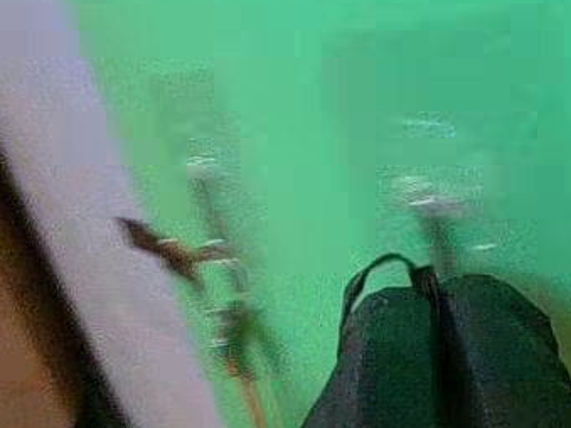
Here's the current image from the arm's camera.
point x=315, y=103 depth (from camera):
12.2 cm
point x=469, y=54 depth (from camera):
8.4 cm
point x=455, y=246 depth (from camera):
10.1 cm
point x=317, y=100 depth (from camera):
12.0 cm
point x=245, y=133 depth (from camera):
15.6 cm
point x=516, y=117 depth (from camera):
8.1 cm
